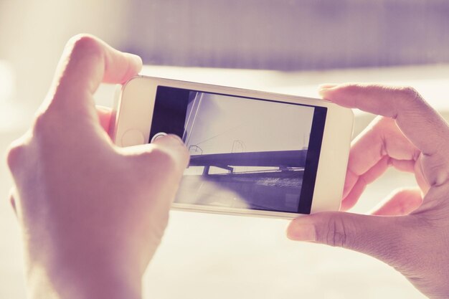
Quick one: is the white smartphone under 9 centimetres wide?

Yes

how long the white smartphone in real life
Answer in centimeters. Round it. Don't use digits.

Twelve centimetres

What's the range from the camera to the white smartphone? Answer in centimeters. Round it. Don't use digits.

Thirty-three centimetres

